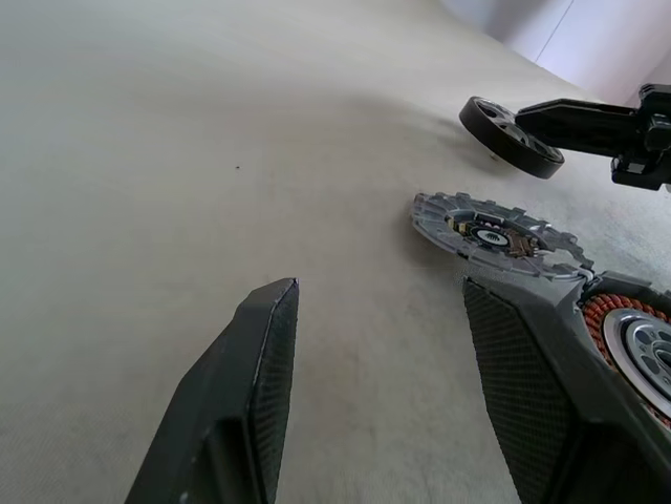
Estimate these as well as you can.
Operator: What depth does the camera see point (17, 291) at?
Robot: 11.7 cm
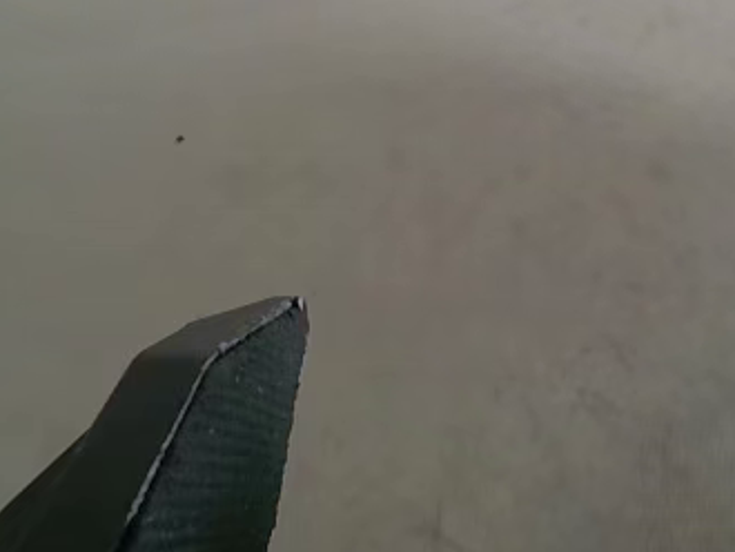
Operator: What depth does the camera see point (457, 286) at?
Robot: 17.5 cm
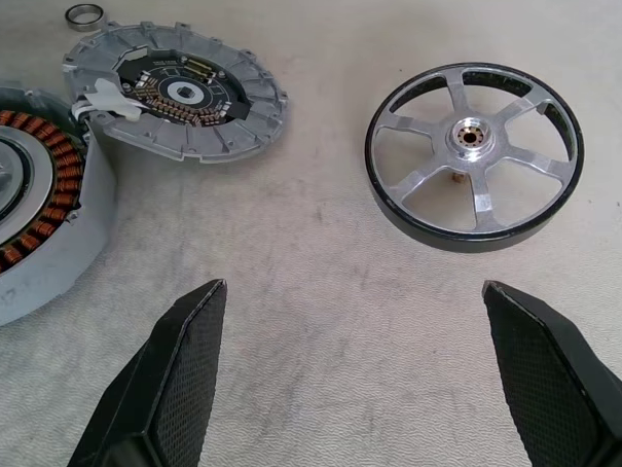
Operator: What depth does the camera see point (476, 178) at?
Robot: 16.3 cm
